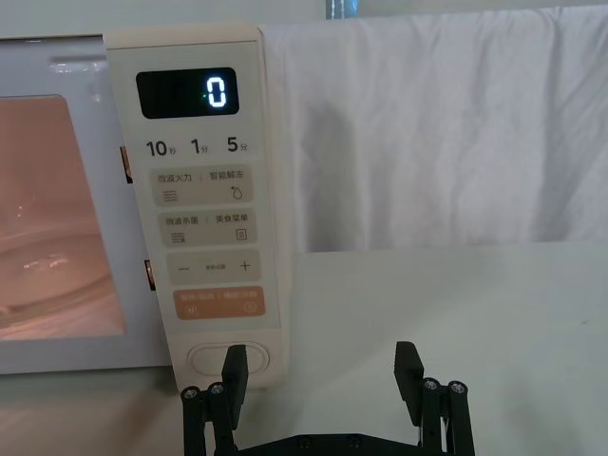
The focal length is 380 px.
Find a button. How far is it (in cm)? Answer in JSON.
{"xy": [205, 358], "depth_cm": 26.2}
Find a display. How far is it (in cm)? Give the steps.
Position in the image: (197, 92)
Opposite edges: (138, 95), (236, 90)
Size in the image = √((236 - 138)² + (95 - 90)²) = 98 px
Actual size ≈ 5.2 cm
Distance = focal length · actual size / size in the image = 380 · 5.2 / 98 = 20.2 cm
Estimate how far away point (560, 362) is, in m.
0.305
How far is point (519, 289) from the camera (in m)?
0.408
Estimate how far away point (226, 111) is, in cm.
20.3
